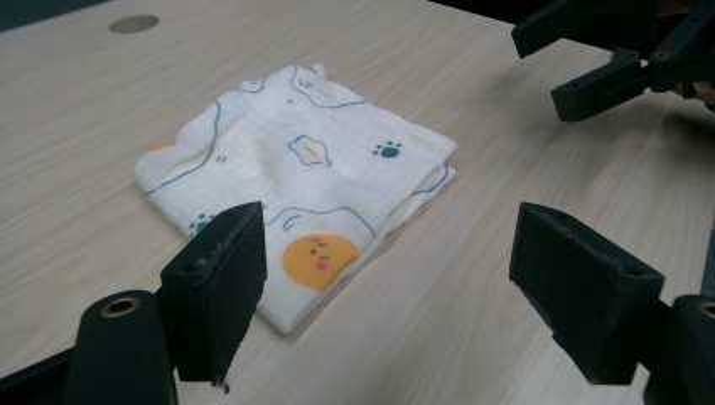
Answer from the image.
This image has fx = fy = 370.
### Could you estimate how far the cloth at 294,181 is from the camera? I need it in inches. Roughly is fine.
8in

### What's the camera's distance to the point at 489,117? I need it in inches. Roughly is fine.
11in

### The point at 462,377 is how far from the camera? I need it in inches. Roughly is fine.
6in

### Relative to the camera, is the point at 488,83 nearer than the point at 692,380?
no

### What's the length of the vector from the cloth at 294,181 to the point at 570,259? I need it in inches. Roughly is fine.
6in

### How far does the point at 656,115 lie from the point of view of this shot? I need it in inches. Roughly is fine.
11in

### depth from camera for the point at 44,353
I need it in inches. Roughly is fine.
6in

